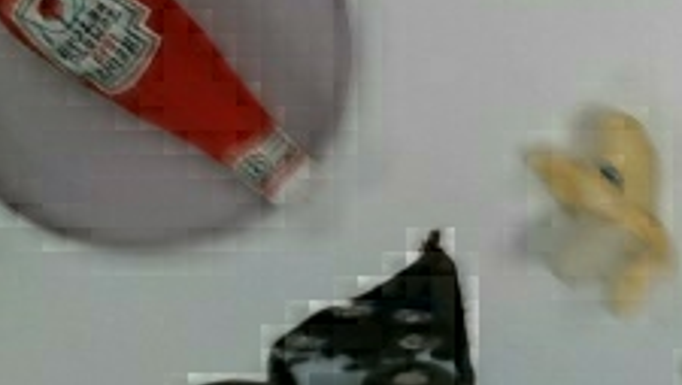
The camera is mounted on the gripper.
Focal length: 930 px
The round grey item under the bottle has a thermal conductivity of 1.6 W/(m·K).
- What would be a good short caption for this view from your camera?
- Sauce bottle and blurry yellow object on a pale surface
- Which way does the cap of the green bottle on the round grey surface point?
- The bottle is actually red, and its white cap points toward the lower right.
- How far back from the lens is the surface at (x=244, y=210)? Round it.
- 57 cm.
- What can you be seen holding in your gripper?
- Nothing that can be seen
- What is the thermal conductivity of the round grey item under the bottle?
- Its thermal conductivity is 1.6 W/(m·K).
- what is distance of the surface at (x=504, y=40) to the camera
Round it.
- 56 cm.
- Let me know the depth of the spot at (x=610, y=201). Round it.
- 55 cm.
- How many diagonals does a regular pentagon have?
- A regular pentagon has five diagonals.
- What's the distance between the spot at (x=610, y=201) and the surface at (x=244, y=210)? Round it.
- 22 cm.
